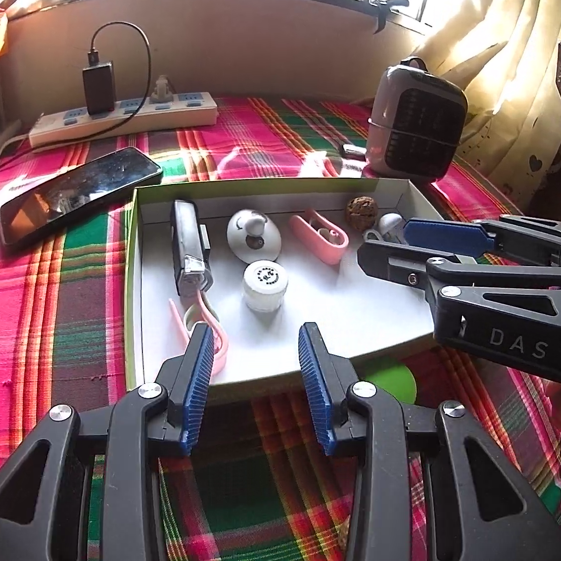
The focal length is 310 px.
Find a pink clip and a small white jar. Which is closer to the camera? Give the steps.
Pink clip: pixel (319, 236), depth ≈ 21.1 cm
Small white jar: pixel (265, 285), depth ≈ 17.6 cm
Comparison: 17.6 < 21.1
Closer to the camera: small white jar
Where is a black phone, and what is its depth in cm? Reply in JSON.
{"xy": [79, 198], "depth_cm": 22.7}
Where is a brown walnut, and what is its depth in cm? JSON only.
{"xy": [361, 211], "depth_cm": 22.8}
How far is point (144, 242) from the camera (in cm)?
21.1
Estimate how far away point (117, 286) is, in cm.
18.7
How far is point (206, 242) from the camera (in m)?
0.19
